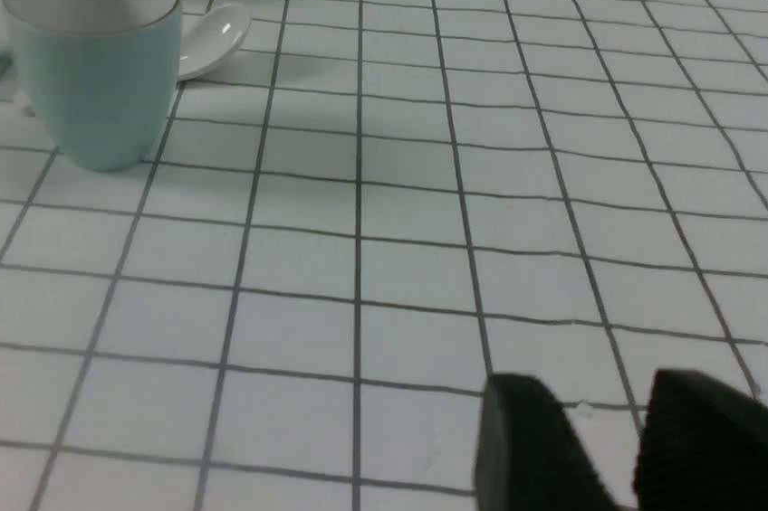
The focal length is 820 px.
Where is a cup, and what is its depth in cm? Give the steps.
Pixel: (94, 10)
Edge pixels: (17, 73), (178, 59)
Span in pixels = sqrt((178 - 17)^2 + (73 - 59)^2) = 162 px
Actual span ≈ 6.8 cm
Depth = focal length * actual span / span in pixels = 820 * 6.8 / 162 = 34.4 cm
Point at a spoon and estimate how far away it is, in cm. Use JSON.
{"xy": [215, 37], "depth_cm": 45.0}
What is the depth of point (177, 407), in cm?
28.0
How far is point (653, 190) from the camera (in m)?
0.399
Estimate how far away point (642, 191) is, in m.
0.397
